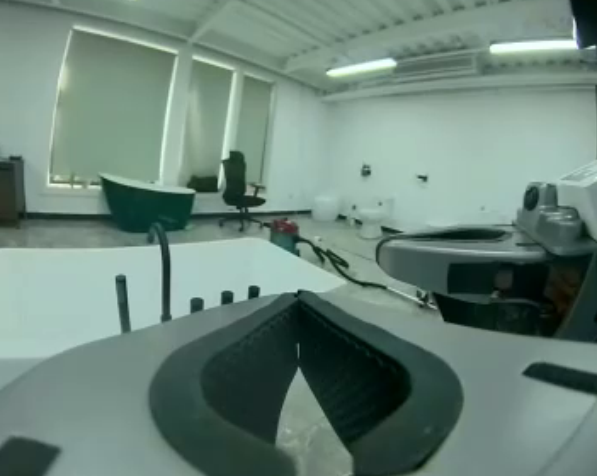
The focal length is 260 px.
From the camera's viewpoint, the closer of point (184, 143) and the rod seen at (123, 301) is the rod seen at (123, 301).
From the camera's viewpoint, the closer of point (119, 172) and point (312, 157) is point (119, 172).
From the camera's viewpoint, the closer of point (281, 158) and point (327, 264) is point (327, 264).
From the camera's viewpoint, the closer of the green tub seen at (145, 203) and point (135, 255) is point (135, 255).
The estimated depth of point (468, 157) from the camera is 335 cm.
